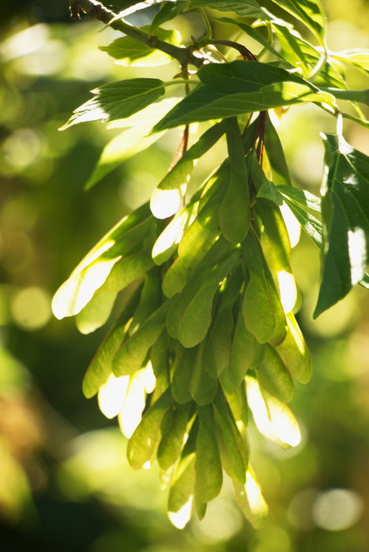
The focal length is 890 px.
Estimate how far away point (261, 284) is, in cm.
27.8
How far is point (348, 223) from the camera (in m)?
0.25
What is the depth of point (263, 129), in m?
0.30
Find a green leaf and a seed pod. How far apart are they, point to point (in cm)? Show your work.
Green leaf: at (241, 93), depth ≈ 26.1 cm
Seed pod: at (207, 459), depth ≈ 29.6 cm
Gap across the image ≈ 11.5 cm
Depth gap = 29.6 - 26.1 = 3.5 cm
Total distance = sqrt(gap across the image^2 + depth gap^2) = sqrt(11.5^2 + 3.5^2) = 12.0 cm
